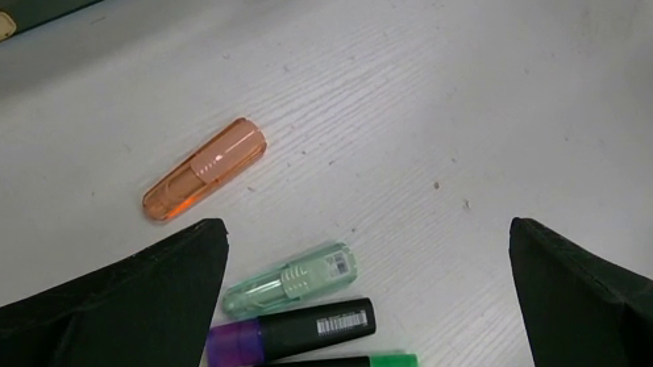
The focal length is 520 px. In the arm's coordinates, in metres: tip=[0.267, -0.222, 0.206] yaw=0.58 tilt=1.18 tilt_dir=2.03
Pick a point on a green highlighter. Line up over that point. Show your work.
Green highlighter: at (323, 271)
Going straight down, the gripper lands at: (292, 274)
Error right in the image ≈ 0.018 m
Error up in the image ≈ 0.002 m
Image right, in the arm's axes = (cos(yaw), sin(yaw)) = (cos(0.58), sin(0.58)) = (0.836, 0.548)
Image up, in the arm's axes = (-sin(yaw), cos(yaw)) = (-0.548, 0.836)
Move = error right × image right + error up × image up = 0.018 × (0.836, 0.548) + 0.002 × (-0.548, 0.836) = (0.014, 0.012) m
New position = tip + move = (0.267, -0.222) + (0.014, 0.012) = (0.281, -0.210) m
Length of the move = √(0.014² + 0.012²) = 0.018 m
Lined up before moving (within 0.02 m)? 0.018 < 0.02, so yes
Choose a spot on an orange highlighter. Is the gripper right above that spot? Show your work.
Orange highlighter: at (238, 146)
Going straight down, the gripper lands at: (292, 274)
Error right in the image ≈ -0.038 m
Error up in the image ≈ 0.080 m
Image right, in the arm's axes = (cos(yaw), sin(yaw)) = (cos(0.58), sin(0.58)) = (0.836, 0.548)
Image up, in the arm's axes = (-sin(yaw), cos(yaw)) = (-0.548, 0.836)
Move = error right × image right + error up × image up = -0.038 × (0.836, 0.548) + 0.080 × (-0.548, 0.836) = (-0.076, 0.046) m
New position = tip + move = (0.267, -0.222) + (-0.076, 0.046) = (0.191, -0.176) m
Length of the move = √((-0.076)² + 0.046²) = 0.089 m
Lined up (within 0.02 m)? 0.089 ≥ 0.02, so no
